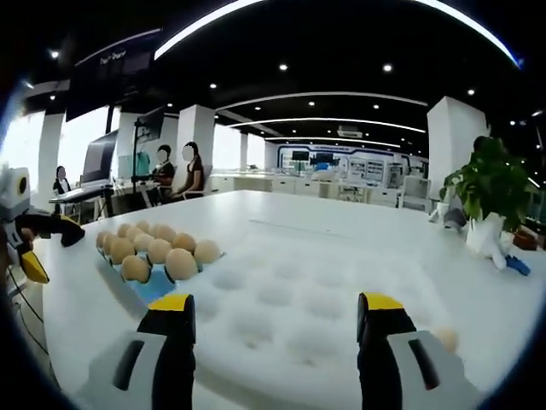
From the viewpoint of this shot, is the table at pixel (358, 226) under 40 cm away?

no

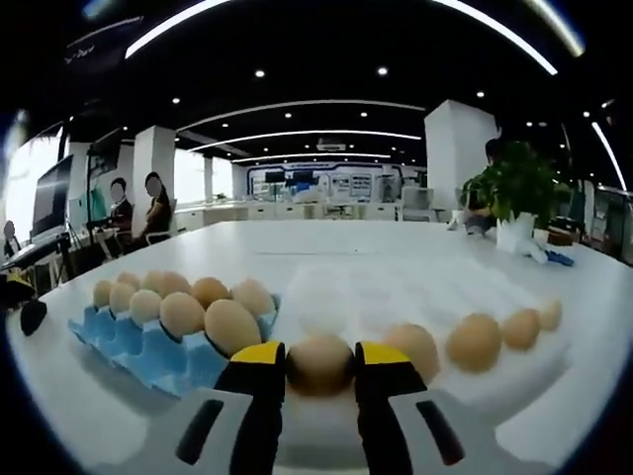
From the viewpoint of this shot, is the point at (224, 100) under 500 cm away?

yes

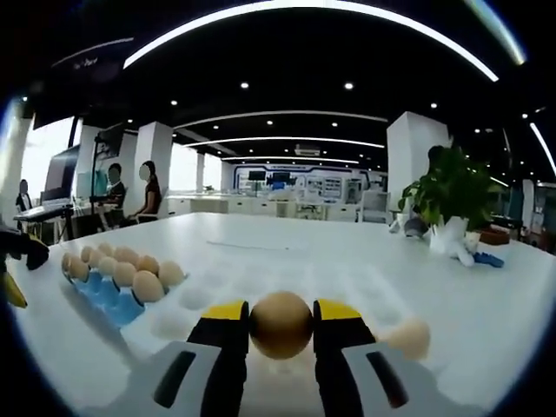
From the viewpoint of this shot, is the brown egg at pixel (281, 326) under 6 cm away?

no

